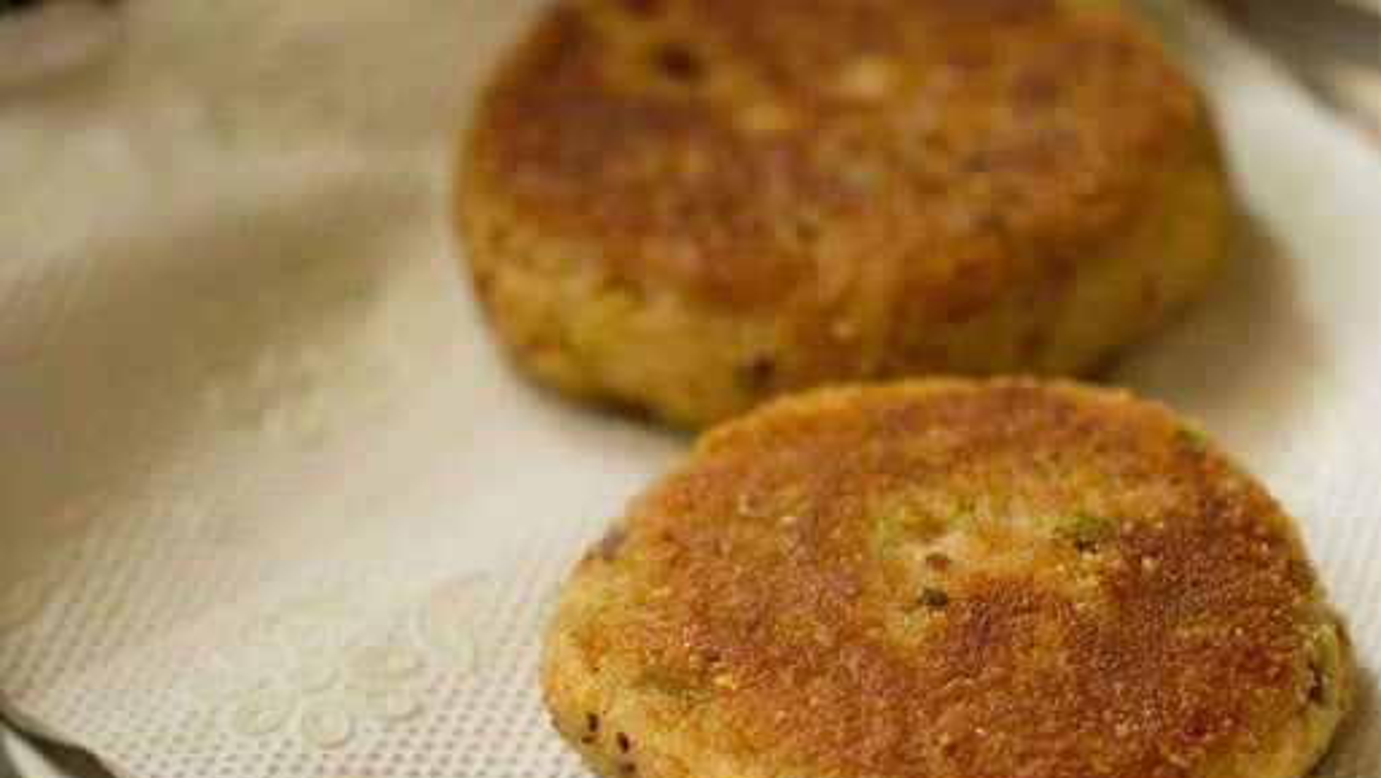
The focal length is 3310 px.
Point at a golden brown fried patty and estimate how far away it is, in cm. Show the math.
Position in the image: (954, 655)
Endpoints: (550, 647), (1341, 663)
Apparent size = √((1341 − 550)² + (663 − 647)²) = 791 px
Physical size ≈ 6.8 cm
Depth = focal length × physical size / apparent size = 3310 × 6.8 / 791 = 28.5 cm
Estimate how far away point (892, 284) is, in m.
0.33
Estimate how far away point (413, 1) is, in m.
0.39
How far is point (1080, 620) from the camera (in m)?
0.28
